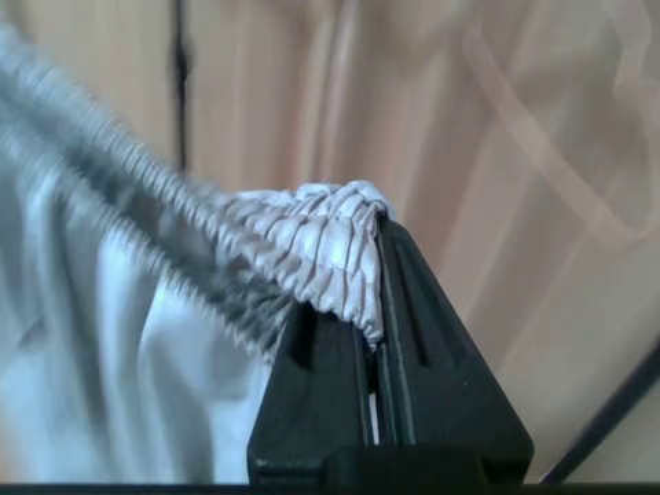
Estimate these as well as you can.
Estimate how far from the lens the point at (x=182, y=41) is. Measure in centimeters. 82.9
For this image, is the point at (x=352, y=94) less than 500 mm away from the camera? No
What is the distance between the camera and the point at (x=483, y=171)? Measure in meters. 0.692
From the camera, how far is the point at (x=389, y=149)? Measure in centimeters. 75.6
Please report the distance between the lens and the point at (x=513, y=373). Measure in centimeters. 85.0
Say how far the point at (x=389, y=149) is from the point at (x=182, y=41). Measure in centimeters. 44.1
